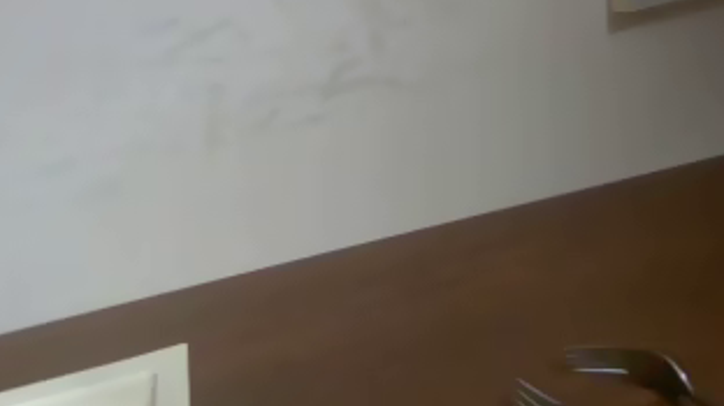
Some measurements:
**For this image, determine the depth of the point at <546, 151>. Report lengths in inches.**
Close to 25.9 in.

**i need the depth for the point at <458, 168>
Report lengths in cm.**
Its depth is about 64.6 cm.

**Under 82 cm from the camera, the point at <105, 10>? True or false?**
True.

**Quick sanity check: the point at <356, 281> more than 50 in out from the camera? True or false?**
False.

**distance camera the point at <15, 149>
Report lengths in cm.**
That's 56.9 cm.

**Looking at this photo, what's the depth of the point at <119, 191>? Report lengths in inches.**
Roughly 23.4 in from the viewpoint.

